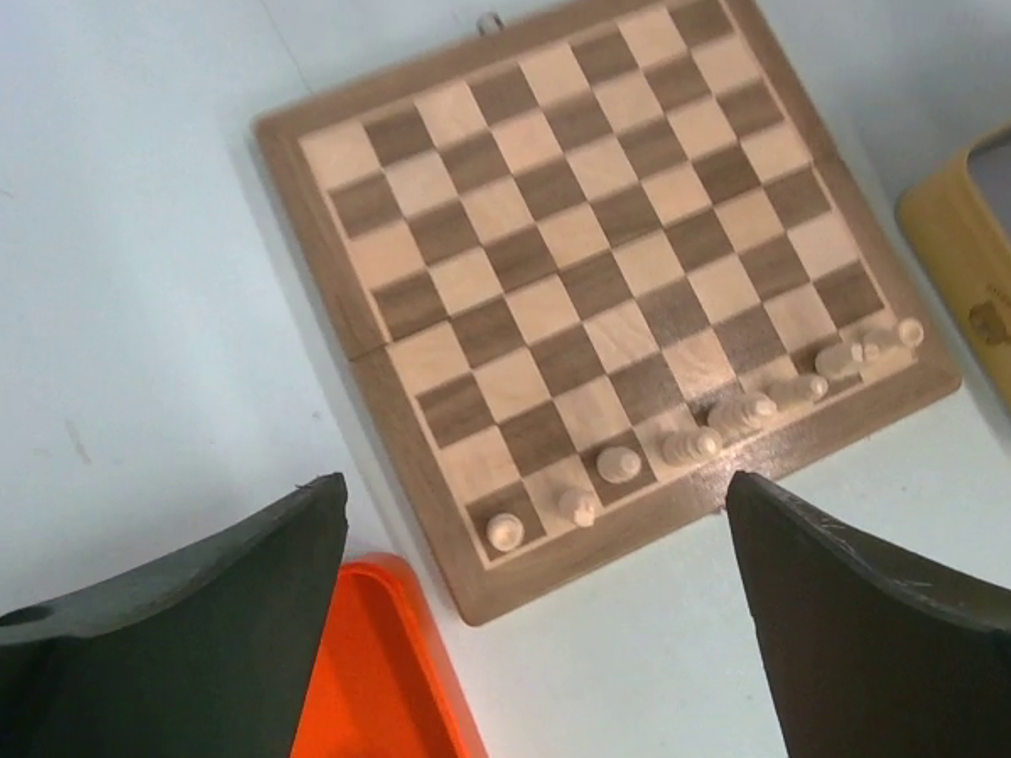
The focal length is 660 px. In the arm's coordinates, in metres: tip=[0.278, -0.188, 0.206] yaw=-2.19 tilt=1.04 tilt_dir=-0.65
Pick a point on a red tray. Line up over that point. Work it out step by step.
Red tray: pixel (383, 706)
Going straight down, the gripper lands at: (522, 486)
Error right in the picture ≈ -0.069 m
Error up in the picture ≈ -0.108 m
Picture right, in the arm's axes = (cos(yaw), sin(yaw)) = (cos(-2.19), sin(-2.19)) = (-0.580, -0.814)
Picture up, in the arm's axes = (-sin(yaw), cos(yaw)) = (0.814, -0.580)
Move = error right * picture right + error up * picture up = -0.069 * (-0.580, -0.814) + (-0.108) * (0.814, -0.580) = (-0.048, 0.119) m
New position = tip + move = (0.278, -0.188) + (-0.048, 0.119) = (0.230, -0.069) m
Distance to move = sqrt((-0.048)^2 + 0.119^2) = 0.128 m
Lined up before moving (within 0.02 m)? 0.128 >= 0.02, so no
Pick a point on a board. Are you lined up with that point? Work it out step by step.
Board: pixel (583, 225)
Going straight down, the gripper lands at: (522, 486)
Error right in the picture ≈ 0.031 m
Error up in the picture ≈ 0.135 m
Picture right, in the arm's axes = (cos(yaw), sin(yaw)) = (cos(-2.19), sin(-2.19)) = (-0.580, -0.814)
Picture up, in the arm's axes = (-sin(yaw), cos(yaw)) = (0.814, -0.580)
Move = error right * picture right + error up * picture up = 0.031 * (-0.580, -0.814) + 0.135 * (0.814, -0.580) = (0.092, -0.104) m
New position = tip + move = (0.278, -0.188) + (0.092, -0.104) = (0.370, -0.292) m
Distance to move = sqrt(0.092^2 + (-0.104)^2) = 0.139 m
Lined up (within 0.02 m)? 0.139 >= 0.02, so no
